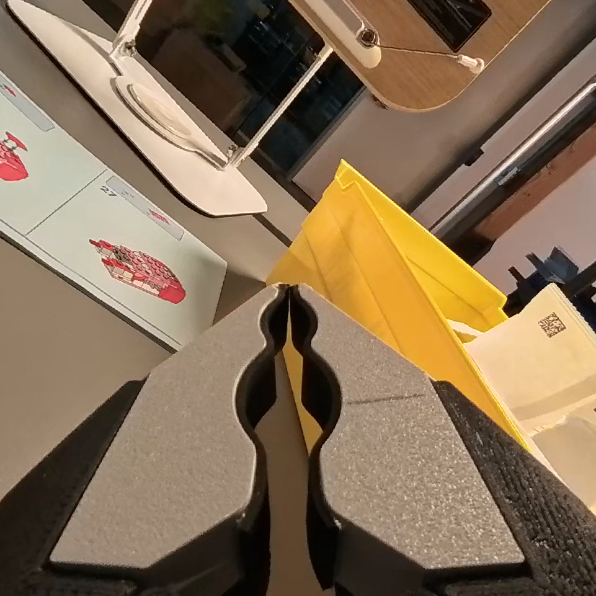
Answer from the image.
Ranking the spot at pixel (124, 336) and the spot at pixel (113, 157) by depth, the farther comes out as the spot at pixel (113, 157).
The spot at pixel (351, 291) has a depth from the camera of 276 mm.
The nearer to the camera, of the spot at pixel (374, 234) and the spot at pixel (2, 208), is the spot at pixel (2, 208).
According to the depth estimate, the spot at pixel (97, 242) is 250 mm from the camera.
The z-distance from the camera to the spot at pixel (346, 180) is 340 mm.
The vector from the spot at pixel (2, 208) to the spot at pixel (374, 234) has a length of 180 mm.
